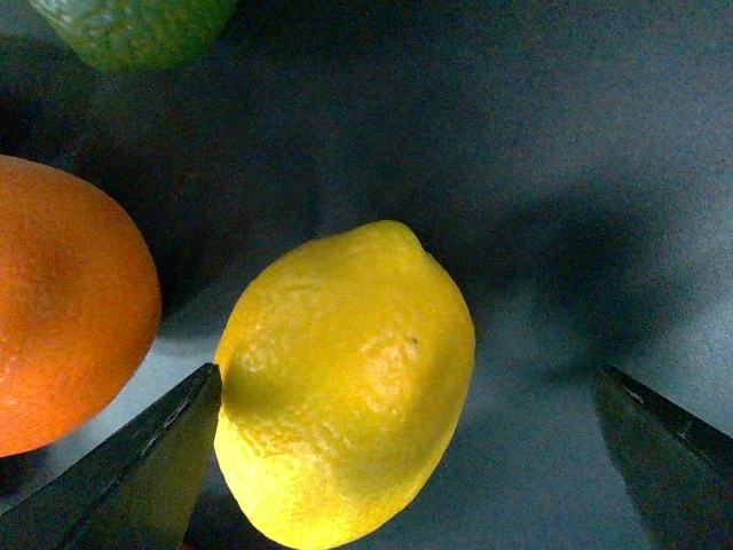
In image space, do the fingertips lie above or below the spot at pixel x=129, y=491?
Above
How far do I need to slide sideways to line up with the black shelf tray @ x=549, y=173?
Right 44 millimetres
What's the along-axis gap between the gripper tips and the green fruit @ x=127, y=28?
Approx. 49 millimetres
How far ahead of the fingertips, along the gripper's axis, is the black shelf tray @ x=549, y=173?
Approx. 52 millimetres
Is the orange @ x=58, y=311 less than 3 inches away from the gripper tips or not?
No
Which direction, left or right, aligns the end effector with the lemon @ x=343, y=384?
Left
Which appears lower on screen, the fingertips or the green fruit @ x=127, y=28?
The fingertips
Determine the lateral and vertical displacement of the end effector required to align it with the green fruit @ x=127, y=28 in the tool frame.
Left 66 millimetres and up 68 millimetres
